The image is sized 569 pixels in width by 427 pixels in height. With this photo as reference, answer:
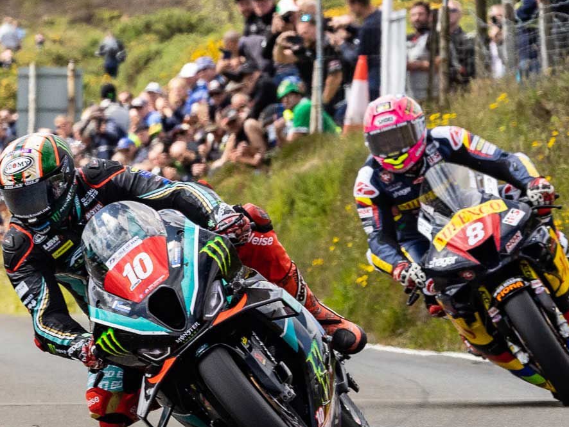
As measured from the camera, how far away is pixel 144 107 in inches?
1069

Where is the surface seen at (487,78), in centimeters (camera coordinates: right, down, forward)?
(233, -155, 1986)

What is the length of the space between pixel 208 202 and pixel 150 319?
3.74ft

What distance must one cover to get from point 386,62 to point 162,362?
13829mm

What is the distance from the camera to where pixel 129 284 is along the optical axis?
746 cm

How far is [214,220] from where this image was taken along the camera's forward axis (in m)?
8.23

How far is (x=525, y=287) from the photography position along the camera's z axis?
410 inches

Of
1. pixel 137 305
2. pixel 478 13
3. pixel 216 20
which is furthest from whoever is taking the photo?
pixel 216 20

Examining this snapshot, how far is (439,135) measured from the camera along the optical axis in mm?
11284

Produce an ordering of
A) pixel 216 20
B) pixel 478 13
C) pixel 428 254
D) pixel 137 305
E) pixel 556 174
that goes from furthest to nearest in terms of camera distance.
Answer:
pixel 216 20, pixel 478 13, pixel 556 174, pixel 428 254, pixel 137 305

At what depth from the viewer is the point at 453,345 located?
16822 mm

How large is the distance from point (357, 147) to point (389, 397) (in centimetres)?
948

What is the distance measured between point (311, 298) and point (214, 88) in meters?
14.9

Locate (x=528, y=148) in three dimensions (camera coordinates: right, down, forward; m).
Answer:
(2.44, -0.66, 17.29)

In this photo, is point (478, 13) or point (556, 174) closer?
point (556, 174)

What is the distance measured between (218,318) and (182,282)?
0.75 ft

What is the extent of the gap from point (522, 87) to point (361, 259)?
9.06 ft

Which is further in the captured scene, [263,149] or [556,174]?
[263,149]

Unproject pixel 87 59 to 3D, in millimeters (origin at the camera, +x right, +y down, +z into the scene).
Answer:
(-8381, -6541, 73194)

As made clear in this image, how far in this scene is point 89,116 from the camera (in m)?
28.8

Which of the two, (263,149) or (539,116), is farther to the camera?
(263,149)

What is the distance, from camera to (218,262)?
762cm

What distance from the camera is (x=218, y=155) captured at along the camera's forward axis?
79.9ft
